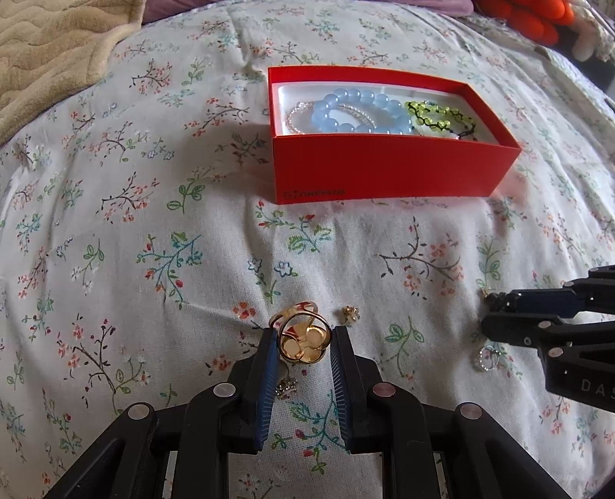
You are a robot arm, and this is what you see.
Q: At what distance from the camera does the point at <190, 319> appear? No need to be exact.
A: 14 cm
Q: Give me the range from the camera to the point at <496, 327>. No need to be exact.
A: 14 cm
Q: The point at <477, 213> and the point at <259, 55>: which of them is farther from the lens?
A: The point at <259, 55>
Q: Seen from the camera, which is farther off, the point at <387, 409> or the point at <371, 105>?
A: The point at <371, 105>
